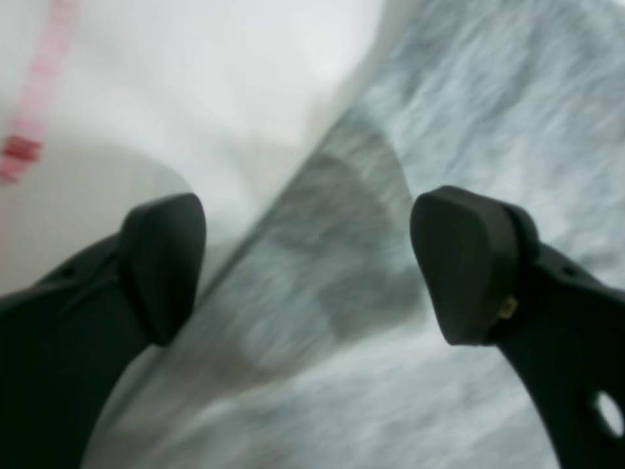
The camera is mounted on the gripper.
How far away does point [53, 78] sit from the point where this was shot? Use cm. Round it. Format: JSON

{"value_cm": 12}

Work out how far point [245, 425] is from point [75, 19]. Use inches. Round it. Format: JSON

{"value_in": 6}

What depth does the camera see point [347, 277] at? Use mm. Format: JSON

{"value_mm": 128}

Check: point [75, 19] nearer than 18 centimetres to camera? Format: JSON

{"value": true}

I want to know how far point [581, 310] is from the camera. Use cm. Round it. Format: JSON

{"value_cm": 6}

